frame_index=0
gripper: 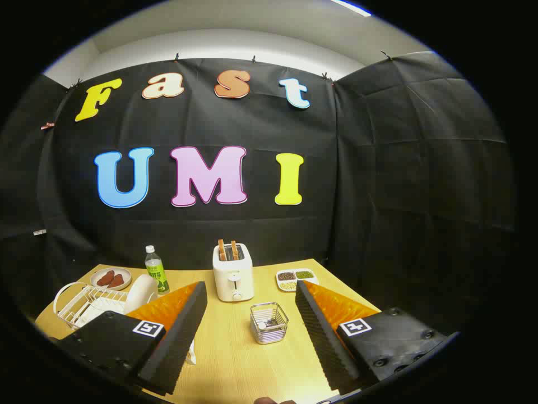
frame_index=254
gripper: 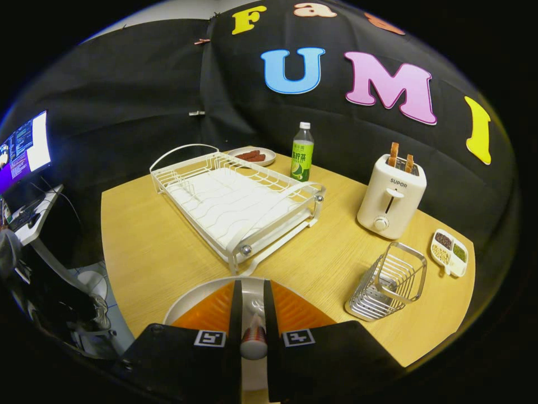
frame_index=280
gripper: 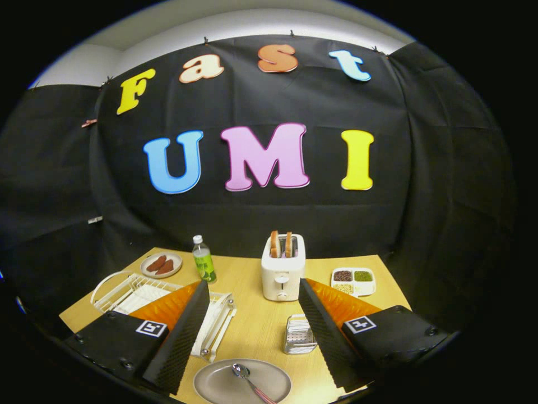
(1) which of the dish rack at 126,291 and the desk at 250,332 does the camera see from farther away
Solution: the dish rack
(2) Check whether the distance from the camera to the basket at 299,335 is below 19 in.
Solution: yep
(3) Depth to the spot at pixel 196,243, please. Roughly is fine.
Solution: 21 in
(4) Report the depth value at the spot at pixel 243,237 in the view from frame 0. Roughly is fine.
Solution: 33 in
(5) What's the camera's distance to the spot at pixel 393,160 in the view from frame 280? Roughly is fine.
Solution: 28 in
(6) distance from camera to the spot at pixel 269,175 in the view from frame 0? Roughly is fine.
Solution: 35 in
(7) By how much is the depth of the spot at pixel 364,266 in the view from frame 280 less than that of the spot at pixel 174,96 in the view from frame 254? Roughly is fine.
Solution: 5 in
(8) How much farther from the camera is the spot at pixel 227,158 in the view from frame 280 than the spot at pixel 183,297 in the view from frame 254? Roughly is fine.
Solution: 21 in
